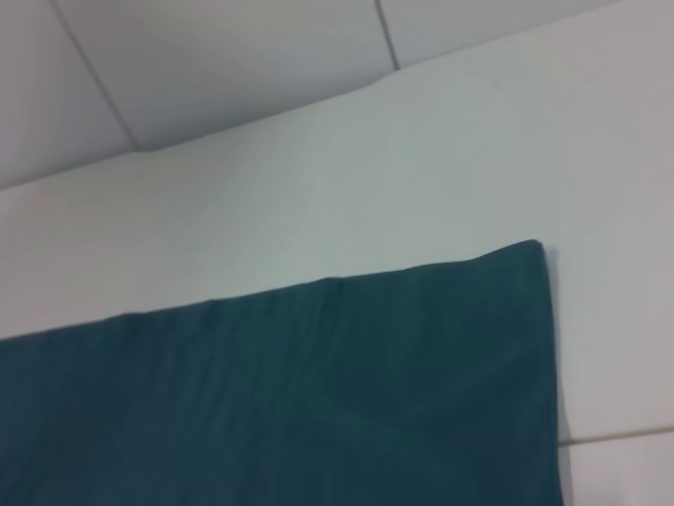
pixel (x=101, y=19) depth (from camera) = 827 mm
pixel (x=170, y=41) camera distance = 832 mm
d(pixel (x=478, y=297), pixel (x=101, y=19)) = 657 mm
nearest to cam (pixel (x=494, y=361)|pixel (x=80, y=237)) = pixel (x=494, y=361)
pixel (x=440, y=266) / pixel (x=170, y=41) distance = 550 mm
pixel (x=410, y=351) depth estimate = 404 mm
